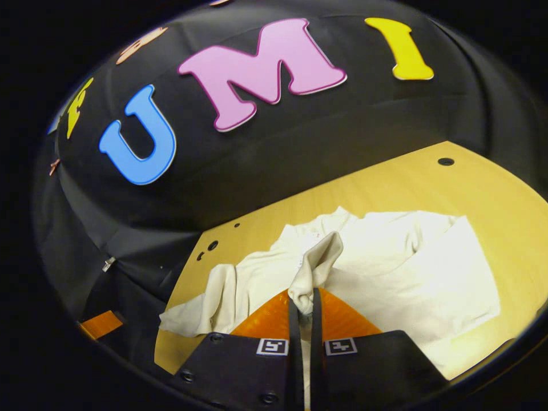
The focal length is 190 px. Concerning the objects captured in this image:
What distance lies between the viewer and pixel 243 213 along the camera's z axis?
2.279 ft

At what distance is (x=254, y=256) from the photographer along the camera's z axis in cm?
44.5

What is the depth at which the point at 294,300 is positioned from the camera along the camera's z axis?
0.109 metres

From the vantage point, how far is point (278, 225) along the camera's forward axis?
542 mm

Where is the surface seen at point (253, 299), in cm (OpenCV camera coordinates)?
(-5.1, 22.0, 33.4)

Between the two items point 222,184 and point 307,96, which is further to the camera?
point 222,184

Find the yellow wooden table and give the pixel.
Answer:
(507, 194)

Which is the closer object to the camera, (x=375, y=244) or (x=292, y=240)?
(x=375, y=244)

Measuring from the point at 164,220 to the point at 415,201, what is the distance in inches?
33.94

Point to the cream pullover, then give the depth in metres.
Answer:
(393, 268), 0.232 metres

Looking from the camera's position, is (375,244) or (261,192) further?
(261,192)

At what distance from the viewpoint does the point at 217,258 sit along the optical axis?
0.563m

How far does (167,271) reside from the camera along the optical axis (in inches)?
30.06

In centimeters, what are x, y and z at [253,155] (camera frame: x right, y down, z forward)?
(-6.3, -16.1, 50.5)

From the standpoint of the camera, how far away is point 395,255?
25.0 centimetres

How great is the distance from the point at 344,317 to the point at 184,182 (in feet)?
1.990

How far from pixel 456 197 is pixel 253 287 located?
20.18 inches

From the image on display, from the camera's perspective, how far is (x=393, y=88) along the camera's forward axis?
0.321 m

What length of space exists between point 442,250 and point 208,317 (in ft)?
1.552
